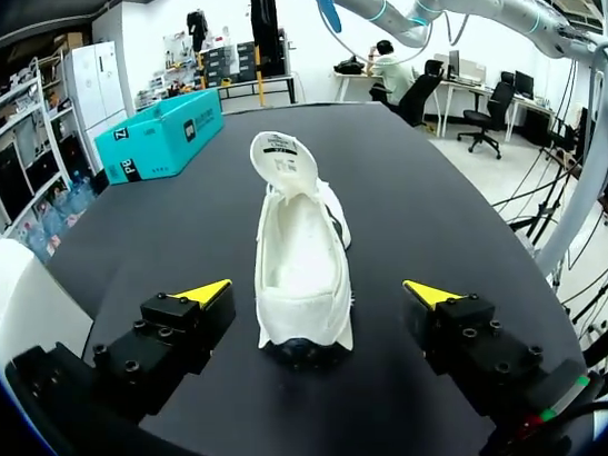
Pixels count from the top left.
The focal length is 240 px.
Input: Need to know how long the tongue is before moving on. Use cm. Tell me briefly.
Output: That's around 7.8 centimetres.
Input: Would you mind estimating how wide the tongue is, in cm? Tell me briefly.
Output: 4.8 centimetres
